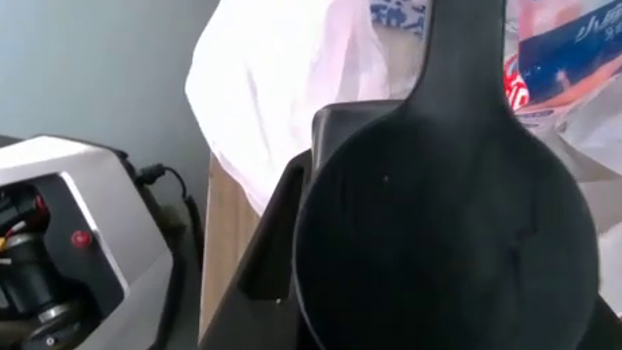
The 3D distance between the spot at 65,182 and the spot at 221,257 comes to 58.7 cm.
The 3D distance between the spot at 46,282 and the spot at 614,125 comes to 83.8 cm.
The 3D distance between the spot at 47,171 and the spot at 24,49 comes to 54.3 cm.
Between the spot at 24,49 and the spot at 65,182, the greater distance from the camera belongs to the spot at 24,49.
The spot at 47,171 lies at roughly 74.6 cm from the camera.
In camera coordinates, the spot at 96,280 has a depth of 75.4 cm.
